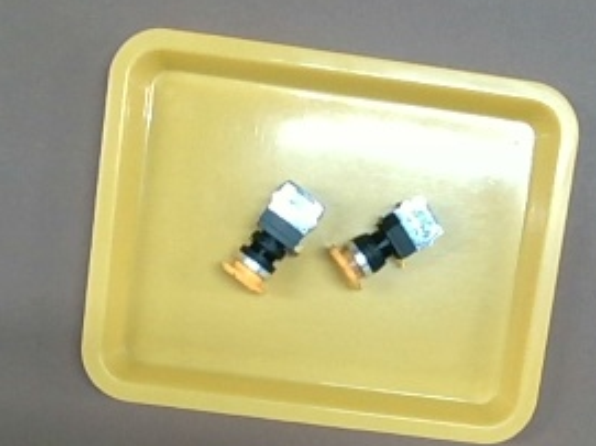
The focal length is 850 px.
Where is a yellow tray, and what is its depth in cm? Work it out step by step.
Location: (218, 119)
Endpoints: (97, 208), (554, 270)
Size in pixels = √((554 - 97)² + (270 - 208)²) = 461 px
True size ≈ 33.1 cm
Distance = focal length × true size / size in pixels = 850 × 33.1 / 461 = 61.0 cm
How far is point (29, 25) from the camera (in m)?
0.61
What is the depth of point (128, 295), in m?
0.63
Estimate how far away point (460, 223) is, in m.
0.64
